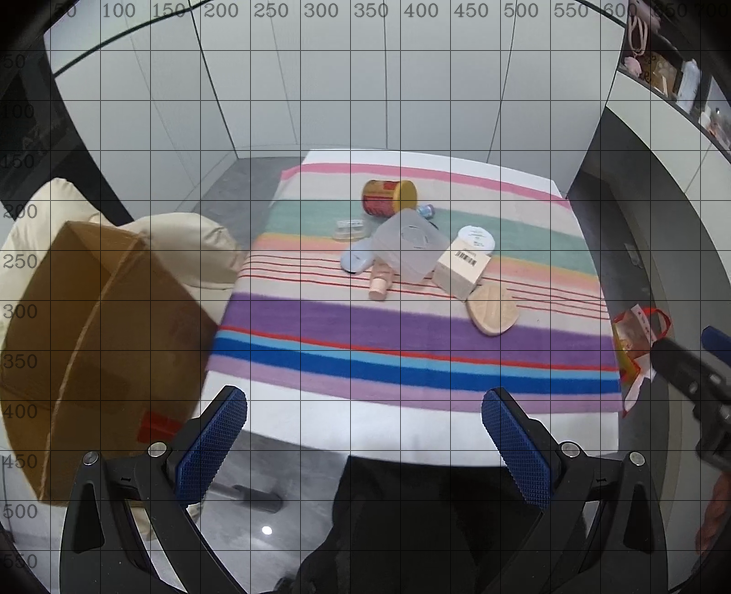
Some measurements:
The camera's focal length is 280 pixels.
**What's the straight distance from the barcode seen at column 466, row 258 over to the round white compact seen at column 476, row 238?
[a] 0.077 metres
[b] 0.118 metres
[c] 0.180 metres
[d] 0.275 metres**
[a] 0.077 metres

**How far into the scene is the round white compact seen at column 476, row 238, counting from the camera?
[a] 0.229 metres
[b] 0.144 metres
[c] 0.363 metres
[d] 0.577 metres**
[c] 0.363 metres

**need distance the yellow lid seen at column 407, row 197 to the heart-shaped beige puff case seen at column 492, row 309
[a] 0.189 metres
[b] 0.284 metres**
[a] 0.189 metres

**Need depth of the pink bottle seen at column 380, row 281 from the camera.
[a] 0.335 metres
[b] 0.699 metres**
[a] 0.335 metres

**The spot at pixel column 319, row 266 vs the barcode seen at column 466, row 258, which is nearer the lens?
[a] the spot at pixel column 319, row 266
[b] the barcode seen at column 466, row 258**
[b] the barcode seen at column 466, row 258

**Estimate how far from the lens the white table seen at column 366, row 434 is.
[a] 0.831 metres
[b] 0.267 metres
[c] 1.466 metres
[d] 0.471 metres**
[b] 0.267 metres

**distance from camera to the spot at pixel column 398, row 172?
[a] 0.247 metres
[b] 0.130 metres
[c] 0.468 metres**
[c] 0.468 metres

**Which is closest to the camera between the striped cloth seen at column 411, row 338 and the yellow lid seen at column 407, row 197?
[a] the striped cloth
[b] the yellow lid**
[a] the striped cloth

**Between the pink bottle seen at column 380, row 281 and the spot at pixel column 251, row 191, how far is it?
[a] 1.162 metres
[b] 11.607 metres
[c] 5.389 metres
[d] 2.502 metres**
[a] 1.162 metres

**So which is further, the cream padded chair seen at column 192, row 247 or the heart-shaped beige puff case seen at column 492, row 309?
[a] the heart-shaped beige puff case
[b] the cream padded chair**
[b] the cream padded chair

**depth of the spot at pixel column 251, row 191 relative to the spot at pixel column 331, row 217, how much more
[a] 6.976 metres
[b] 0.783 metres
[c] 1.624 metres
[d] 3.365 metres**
[b] 0.783 metres

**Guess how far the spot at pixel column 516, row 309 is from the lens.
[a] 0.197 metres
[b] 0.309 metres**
[b] 0.309 metres

